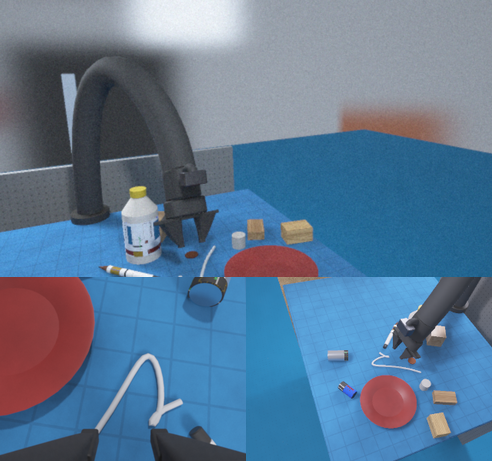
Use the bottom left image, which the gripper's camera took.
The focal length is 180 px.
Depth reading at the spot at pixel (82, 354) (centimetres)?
about 15.1 centimetres
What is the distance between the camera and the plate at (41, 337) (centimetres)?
about 16.6 centimetres
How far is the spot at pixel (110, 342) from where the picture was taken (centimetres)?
about 17.3 centimetres
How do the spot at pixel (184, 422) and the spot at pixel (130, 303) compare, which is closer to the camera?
the spot at pixel (184, 422)
